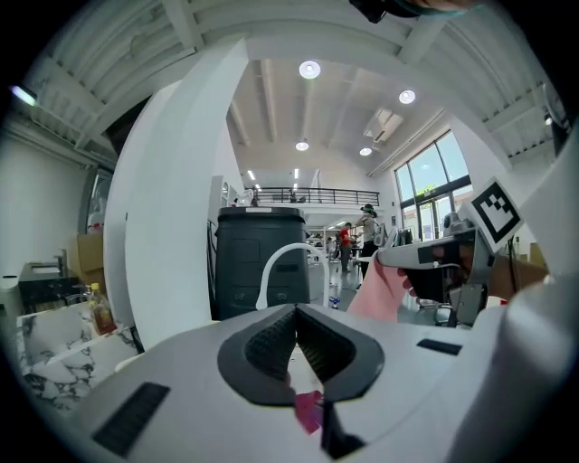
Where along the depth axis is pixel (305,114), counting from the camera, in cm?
388.9
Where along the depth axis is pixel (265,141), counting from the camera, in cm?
532.1
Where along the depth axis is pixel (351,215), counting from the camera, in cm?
573.5
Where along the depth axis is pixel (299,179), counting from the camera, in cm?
588.8
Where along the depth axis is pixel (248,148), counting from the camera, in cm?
538.3
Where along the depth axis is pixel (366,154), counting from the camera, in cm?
490.4
